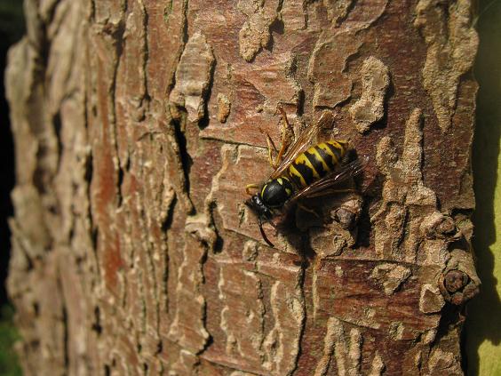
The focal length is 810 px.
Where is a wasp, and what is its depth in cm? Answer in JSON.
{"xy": [300, 172], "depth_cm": 11.0}
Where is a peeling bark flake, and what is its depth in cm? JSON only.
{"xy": [370, 94], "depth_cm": 9.6}
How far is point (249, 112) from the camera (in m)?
0.10
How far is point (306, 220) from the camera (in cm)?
10.2
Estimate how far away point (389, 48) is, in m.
0.09
